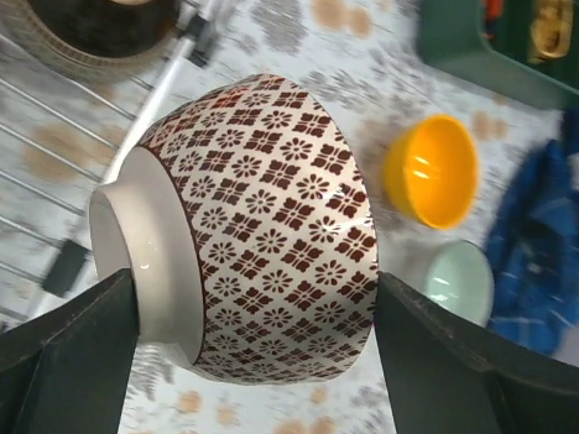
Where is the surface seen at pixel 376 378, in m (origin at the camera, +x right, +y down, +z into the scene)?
(0.092, 0.172, 0.517)

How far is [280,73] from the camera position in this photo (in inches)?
17.02

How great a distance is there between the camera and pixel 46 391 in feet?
0.27

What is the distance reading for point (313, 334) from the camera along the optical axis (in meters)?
0.13

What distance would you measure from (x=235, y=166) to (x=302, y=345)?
5.3 cm

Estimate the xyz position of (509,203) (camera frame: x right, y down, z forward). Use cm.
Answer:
(28.2, -1.7, 64.0)

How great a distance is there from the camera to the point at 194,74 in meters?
0.38

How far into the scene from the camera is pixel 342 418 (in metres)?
0.49

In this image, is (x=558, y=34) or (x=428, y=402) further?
(x=558, y=34)

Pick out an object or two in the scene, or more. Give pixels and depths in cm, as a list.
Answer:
- patterned bowl (270, 219): 12.3 cm
- yellow-orange bowl (433, 170): 52.2 cm
- pale green bowl (458, 281): 54.2 cm

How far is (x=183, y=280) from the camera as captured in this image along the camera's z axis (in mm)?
127

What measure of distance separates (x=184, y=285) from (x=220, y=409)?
0.32 m

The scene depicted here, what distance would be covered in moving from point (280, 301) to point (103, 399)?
49mm

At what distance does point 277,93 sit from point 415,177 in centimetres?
40.0

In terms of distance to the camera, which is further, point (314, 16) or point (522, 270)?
point (522, 270)

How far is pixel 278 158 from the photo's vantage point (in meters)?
0.13

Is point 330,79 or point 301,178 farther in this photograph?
point 330,79

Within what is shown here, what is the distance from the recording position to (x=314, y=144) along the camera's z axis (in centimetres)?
12.9
